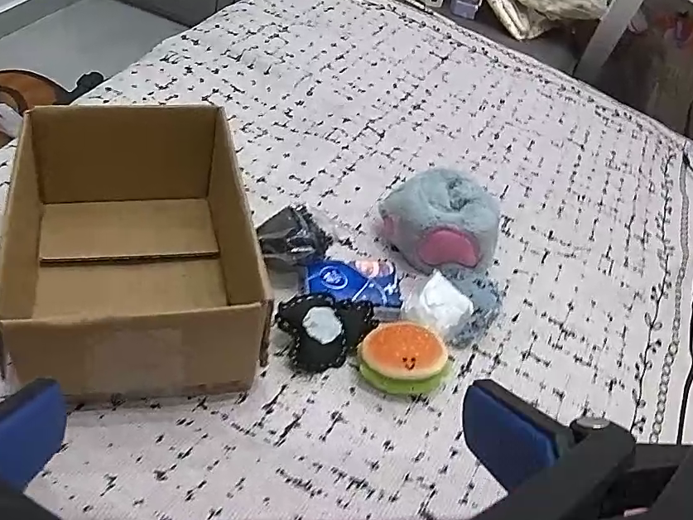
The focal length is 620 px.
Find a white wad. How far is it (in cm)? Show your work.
Pixel: (435, 300)
Edge pixels: (417, 292), (459, 329)
Size in pixels = √((459 - 417)² + (329 - 292)²) = 56 px
Real size ≈ 4.0 cm
Distance = focal length · real size / size in pixels = 620 · 4.0 / 56 = 44.3 cm
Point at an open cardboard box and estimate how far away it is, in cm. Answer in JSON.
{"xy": [125, 257], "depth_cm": 45.7}
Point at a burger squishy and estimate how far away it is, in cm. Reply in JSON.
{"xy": [404, 355], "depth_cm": 38.9}
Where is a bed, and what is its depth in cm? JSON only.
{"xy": [522, 148], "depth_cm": 65.1}
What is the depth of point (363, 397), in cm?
40.2
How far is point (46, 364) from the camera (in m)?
0.329
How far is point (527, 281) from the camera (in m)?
0.487
